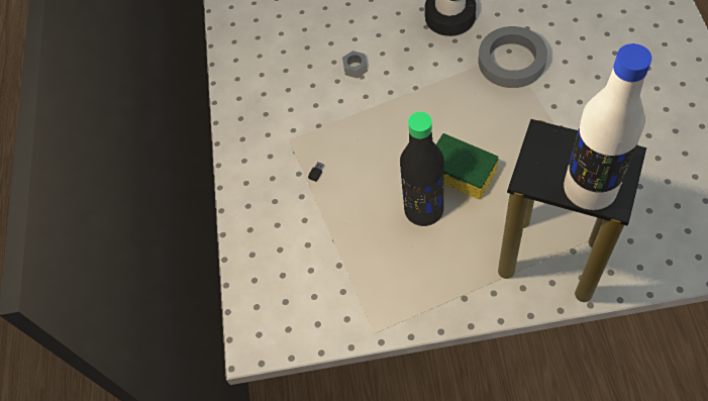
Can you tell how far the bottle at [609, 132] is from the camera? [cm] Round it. roughly 73cm
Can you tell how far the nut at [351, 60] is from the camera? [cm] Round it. roughly 130cm
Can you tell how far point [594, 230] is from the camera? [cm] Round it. roughly 106cm
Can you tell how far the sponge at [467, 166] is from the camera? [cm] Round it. roughly 114cm
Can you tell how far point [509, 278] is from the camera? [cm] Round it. roughly 109cm
